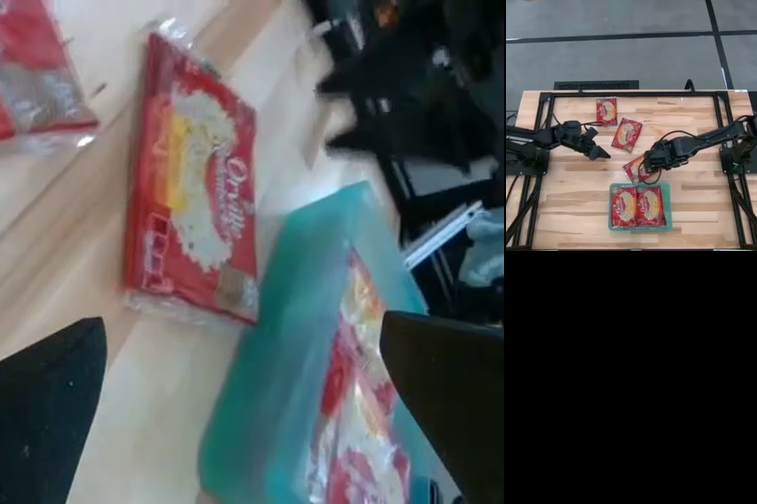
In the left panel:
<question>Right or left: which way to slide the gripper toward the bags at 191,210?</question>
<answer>left</answer>
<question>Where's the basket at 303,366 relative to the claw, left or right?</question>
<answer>right</answer>
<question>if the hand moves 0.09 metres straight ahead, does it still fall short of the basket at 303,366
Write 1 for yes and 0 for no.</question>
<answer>1</answer>
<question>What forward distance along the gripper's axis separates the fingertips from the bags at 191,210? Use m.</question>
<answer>0.159 metres</answer>
